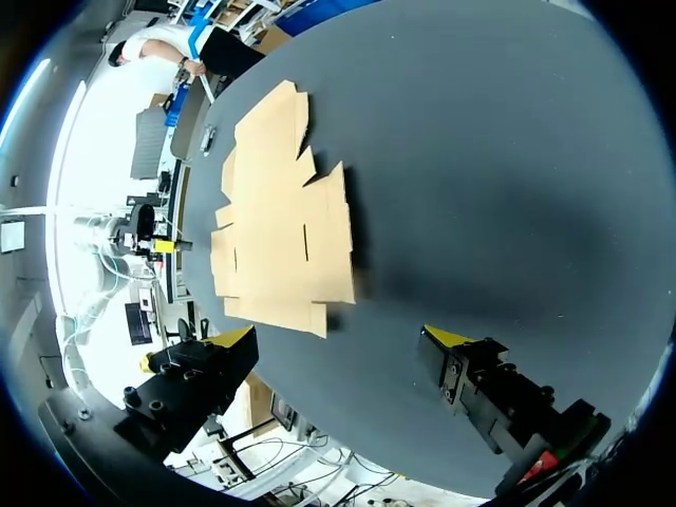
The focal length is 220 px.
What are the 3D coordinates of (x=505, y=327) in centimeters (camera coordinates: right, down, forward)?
(13.1, 5.9, 13.4)

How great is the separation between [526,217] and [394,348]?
0.541ft

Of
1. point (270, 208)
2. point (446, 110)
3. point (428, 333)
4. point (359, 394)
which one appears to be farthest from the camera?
point (270, 208)

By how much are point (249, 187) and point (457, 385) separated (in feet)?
1.26

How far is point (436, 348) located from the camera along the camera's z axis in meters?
0.08

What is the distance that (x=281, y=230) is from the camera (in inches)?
11.54

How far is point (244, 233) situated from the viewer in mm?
359

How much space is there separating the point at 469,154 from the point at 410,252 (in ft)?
0.33

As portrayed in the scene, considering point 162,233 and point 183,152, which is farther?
point 183,152

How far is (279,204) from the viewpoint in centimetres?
29.7

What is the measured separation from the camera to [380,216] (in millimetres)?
204

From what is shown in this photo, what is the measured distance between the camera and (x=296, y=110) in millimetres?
277

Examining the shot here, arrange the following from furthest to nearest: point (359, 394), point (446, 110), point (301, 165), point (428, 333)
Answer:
point (301, 165)
point (359, 394)
point (446, 110)
point (428, 333)

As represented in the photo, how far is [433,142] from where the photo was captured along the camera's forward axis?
6.65 inches

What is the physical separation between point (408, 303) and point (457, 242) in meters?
0.07

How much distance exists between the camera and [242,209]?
36.5 cm

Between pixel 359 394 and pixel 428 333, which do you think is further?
pixel 359 394

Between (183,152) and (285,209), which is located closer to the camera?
(285,209)

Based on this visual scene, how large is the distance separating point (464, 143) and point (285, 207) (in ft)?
0.74

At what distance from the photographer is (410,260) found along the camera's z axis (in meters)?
0.19

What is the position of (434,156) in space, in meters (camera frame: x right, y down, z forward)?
(0.082, -0.085, 0.169)

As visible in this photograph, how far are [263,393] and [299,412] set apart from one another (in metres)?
1.14

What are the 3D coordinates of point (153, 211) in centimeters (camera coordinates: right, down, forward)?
(-42.9, -9.7, 37.1)
